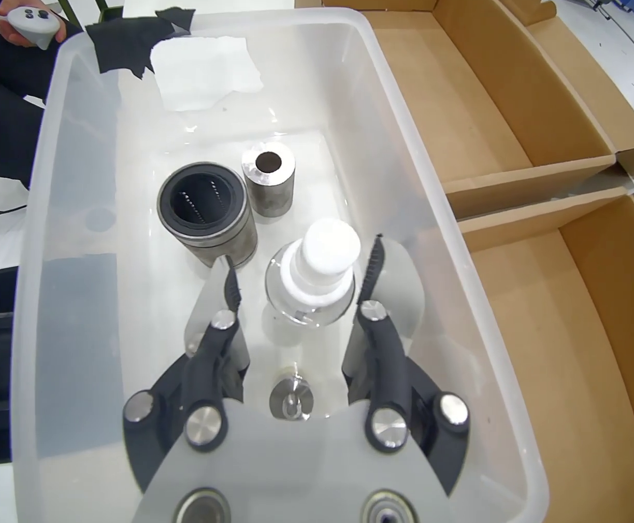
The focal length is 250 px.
[request] Quick one: the dark bearing located at (205, 209) or the point at (468, 309), which is farther out from the camera? Reply in plain English.
[reply] The dark bearing located at (205, 209).
[request] Estimate the real-world distance between the small metal sleeve located at (270, 179) and the dark bearing located at (205, 209). Reply in plain English.
[reply] About 4.9 centimetres.
[request] Of the point at (298, 194) and the small metal sleeve located at (270, 179), which is a longer way from the camera? Reply in plain English.
[reply] The point at (298, 194) is farther.
[request] whats closer to the camera the point at (536, 59) or the point at (347, 26)
Reply in plain English.
[reply] The point at (347, 26) is nearer the lens.
[request] If you measured straight from the point at (298, 194) to the point at (44, 154) with a ruler, what would you get? Reply in plain English.
[reply] That's roughly 16.5 centimetres.
[request] how about the point at (44, 154), is it farther than 5 centimetres from the camera
(Y/N)
[reply] Y
[request] What distance is there between the point at (468, 309) and the point at (536, 59)? Reply in plain English.
[reply] Straight line: 30.2 centimetres.
